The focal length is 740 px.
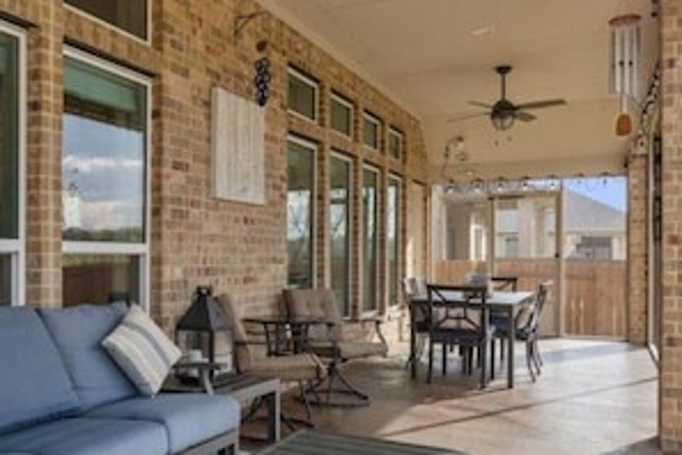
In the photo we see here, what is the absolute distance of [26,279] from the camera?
3.42 metres

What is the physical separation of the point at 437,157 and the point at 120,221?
7574 millimetres

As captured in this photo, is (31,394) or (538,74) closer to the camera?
(31,394)

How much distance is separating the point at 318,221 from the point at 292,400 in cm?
202

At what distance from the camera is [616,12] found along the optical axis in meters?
6.60

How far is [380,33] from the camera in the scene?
6946 millimetres

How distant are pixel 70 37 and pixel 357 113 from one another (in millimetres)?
4761

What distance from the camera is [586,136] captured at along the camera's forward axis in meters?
10.8

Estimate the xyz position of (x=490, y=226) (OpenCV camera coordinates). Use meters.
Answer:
(2.12, -0.01, 11.71)

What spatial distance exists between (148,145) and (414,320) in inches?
135

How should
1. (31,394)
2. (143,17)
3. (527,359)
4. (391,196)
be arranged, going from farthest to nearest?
(391,196)
(527,359)
(143,17)
(31,394)

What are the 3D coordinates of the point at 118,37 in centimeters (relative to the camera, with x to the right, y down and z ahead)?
(-127, -109, 411)

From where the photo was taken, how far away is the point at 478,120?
433 inches

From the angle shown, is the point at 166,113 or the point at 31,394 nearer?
the point at 31,394

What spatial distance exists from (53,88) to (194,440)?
1.83 metres

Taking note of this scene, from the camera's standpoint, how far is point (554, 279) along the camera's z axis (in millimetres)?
11209

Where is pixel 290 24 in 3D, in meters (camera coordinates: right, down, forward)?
(-0.45, -1.73, 6.42)

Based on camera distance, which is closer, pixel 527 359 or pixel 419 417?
pixel 419 417

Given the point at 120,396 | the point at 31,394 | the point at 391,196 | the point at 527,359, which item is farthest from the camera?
the point at 391,196

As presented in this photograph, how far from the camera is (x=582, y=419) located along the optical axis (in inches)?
211

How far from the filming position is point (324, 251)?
7.18m

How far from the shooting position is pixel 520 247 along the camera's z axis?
38.1 feet

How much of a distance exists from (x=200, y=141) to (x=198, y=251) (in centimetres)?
75
